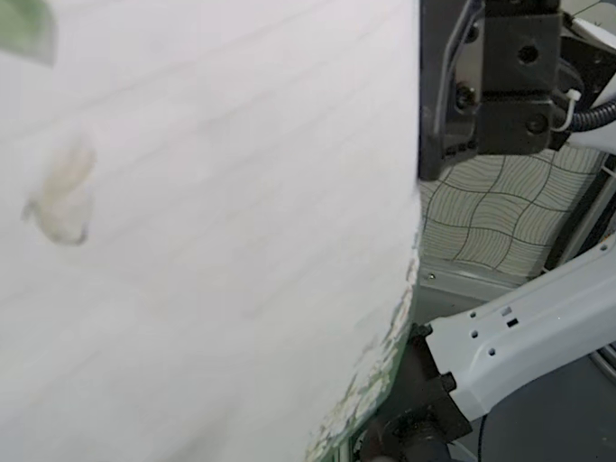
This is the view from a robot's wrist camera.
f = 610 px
### how far is it pixel (239, 318) to pixel (510, 80)
Report lengths in cm. Tell me briefly.
Somewhere around 15.8 cm.

### How much more remote from the camera is pixel (526, 21) than pixel (173, 282), in cm? Answer in a sentence.
Pixel (526, 21) is farther by 12.7 cm.

### Estimate how far from the lens pixel (510, 80) is. Report lengths in cm. Tell me briefly.
Approximately 22.4 cm.

### I'd like the distance from the camera to pixel (57, 165). Report lengths in cm. Answer in a sentence.
Its depth is about 5.7 cm.

### Looking at this photo, what's the depth of pixel (614, 371), in cm? Answer in a sentence.
Its depth is about 77.4 cm.

### From where this photo was taken, how far away is pixel (239, 318), in cm? Tell me briefly.
10.7 cm, roughly.

